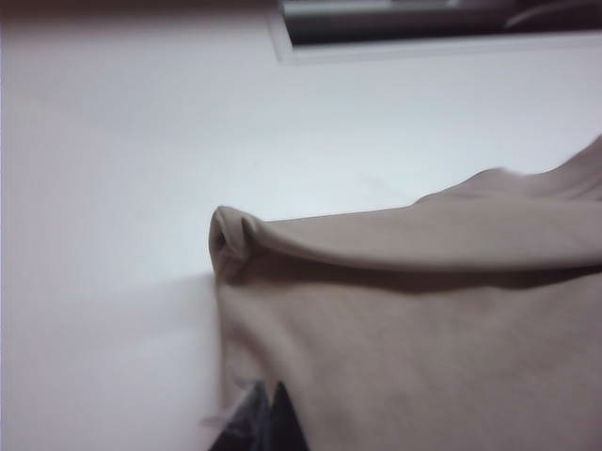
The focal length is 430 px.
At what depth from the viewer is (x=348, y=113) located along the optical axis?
321 millimetres

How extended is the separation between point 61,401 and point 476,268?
9.30 inches

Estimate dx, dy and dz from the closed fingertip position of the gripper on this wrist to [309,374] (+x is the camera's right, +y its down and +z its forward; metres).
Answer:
(0.010, 0.037, 0.123)

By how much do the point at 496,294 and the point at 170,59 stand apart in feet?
0.913

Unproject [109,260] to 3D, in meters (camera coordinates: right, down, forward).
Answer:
(-0.115, 0.020, 0.247)

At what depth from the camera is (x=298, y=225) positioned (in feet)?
0.839

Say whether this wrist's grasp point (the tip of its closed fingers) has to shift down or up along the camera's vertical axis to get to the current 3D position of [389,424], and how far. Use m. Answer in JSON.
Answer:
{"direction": "down", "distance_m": 0.061}

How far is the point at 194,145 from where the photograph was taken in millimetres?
289

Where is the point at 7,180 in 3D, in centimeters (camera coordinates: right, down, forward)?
(-18.2, -2.8, 25.9)

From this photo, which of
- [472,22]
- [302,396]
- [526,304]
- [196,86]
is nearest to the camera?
[302,396]

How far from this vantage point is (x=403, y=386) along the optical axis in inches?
8.81

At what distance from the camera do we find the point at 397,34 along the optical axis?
37.0 cm

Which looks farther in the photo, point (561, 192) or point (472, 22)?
point (472, 22)

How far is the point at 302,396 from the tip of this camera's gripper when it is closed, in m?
0.126

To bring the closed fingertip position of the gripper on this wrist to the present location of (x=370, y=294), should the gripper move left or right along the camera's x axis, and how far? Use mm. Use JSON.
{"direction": "right", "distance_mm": 45}

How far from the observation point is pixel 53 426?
208 mm

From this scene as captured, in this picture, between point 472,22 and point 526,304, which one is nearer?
point 526,304

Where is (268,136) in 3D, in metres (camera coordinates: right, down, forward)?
(-0.029, -0.064, 0.301)

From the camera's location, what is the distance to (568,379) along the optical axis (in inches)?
9.42

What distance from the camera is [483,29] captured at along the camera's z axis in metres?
0.389

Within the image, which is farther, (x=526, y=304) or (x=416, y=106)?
(x=416, y=106)

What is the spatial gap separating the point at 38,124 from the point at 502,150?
0.327 m

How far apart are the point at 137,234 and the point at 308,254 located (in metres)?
0.105

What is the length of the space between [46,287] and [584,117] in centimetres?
41.0

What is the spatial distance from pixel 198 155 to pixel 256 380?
0.151m

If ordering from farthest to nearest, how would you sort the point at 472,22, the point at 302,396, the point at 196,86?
1. the point at 472,22
2. the point at 196,86
3. the point at 302,396

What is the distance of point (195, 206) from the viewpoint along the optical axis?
0.270 meters
